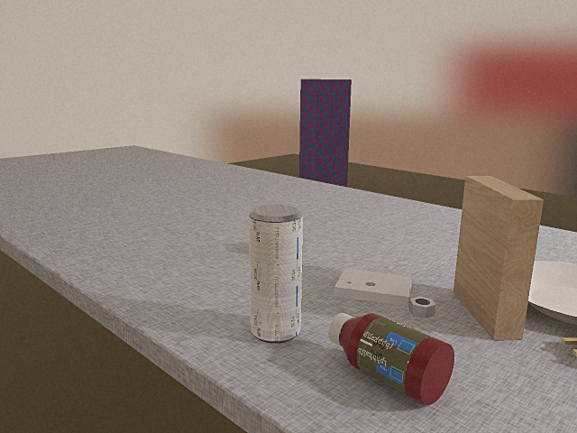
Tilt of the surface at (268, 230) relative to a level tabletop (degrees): 90
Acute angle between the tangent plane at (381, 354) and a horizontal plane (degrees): 67
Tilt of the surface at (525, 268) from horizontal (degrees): 90
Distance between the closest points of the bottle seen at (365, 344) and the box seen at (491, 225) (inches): 4.2
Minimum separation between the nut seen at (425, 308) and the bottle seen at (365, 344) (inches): 3.9
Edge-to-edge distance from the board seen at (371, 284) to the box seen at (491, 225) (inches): 2.0
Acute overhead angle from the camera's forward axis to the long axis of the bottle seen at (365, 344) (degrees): 44
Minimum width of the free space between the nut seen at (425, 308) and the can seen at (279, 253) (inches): 5.3
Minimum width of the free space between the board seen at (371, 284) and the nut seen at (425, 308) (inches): 0.3
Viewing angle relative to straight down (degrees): 74
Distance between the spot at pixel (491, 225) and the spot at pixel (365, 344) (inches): 7.7
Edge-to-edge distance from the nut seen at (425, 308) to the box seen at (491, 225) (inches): 1.7
